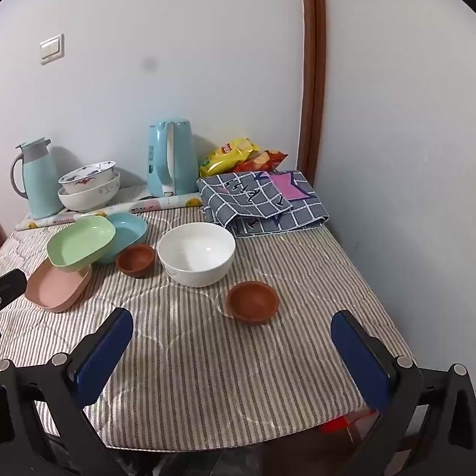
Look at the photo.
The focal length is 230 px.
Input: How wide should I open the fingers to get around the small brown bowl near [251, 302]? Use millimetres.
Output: 71
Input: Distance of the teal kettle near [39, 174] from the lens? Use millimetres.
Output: 478
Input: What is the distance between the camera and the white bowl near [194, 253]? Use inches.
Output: 15.7
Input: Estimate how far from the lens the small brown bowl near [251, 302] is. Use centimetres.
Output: 33.0
